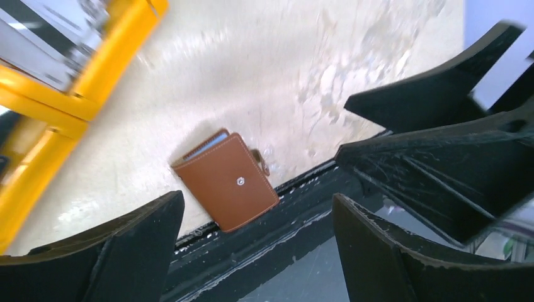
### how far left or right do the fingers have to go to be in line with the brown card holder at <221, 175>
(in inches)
It comes to 1.8 inches to the left.

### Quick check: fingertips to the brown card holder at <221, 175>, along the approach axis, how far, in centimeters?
About 9.3 centimeters.

